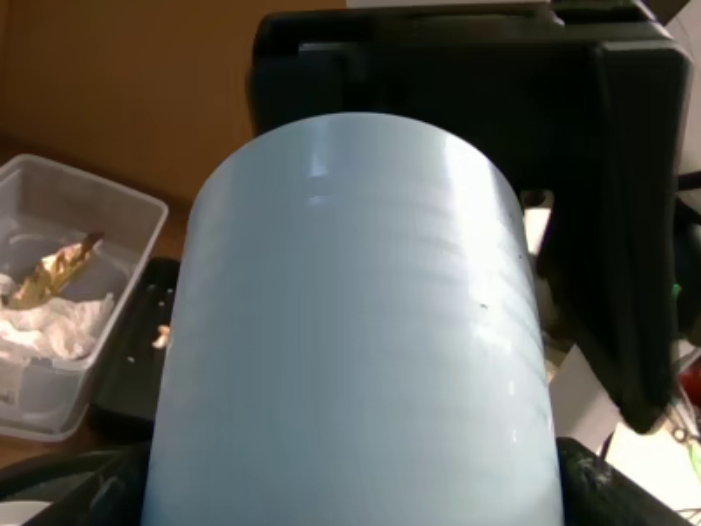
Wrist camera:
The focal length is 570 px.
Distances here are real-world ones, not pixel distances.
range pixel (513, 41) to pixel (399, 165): 4.6 cm.
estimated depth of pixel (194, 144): 93.9 cm.
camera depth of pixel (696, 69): 25.2 cm.
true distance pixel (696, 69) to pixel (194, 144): 80.7 cm.
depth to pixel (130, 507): 8.1 cm.
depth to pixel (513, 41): 11.8 cm.
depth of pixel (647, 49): 11.4 cm.
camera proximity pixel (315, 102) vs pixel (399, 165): Pixel (399, 165).
